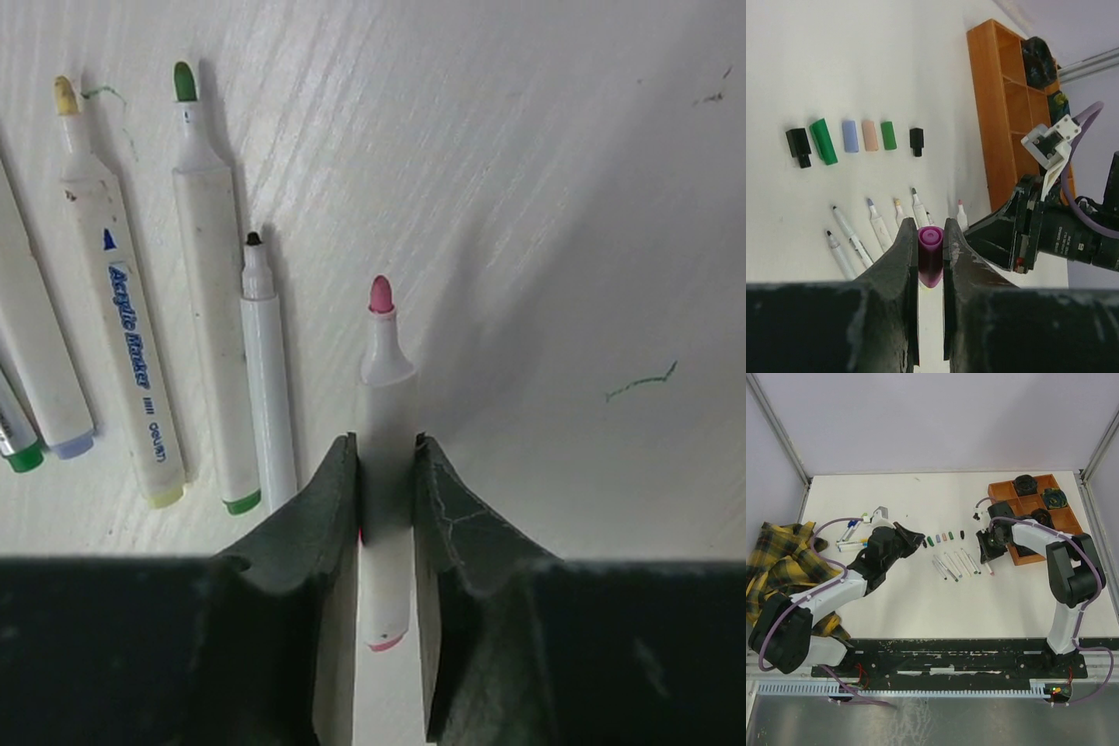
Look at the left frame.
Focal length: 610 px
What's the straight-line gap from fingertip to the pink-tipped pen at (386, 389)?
30 mm

